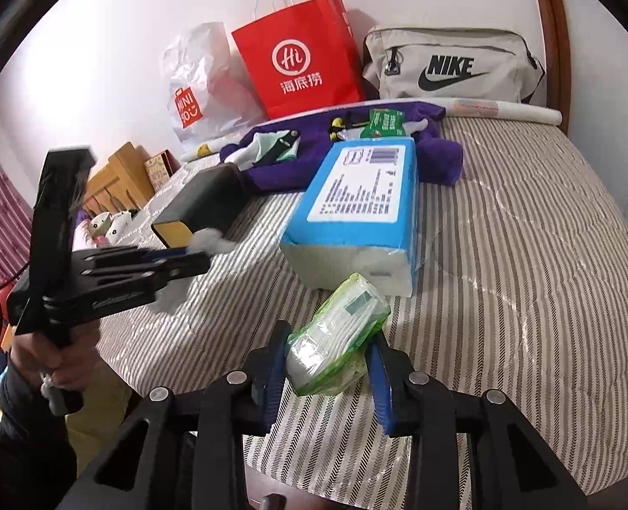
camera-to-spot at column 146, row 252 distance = 8.0 inches
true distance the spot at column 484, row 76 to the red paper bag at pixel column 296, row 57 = 14.6 inches
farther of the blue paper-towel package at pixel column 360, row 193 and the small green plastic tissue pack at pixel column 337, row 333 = The blue paper-towel package
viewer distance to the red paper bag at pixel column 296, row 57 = 17.0 inches
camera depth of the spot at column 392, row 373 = 3.1 inches
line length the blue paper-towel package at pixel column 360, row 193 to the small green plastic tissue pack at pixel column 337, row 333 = 4.8 inches
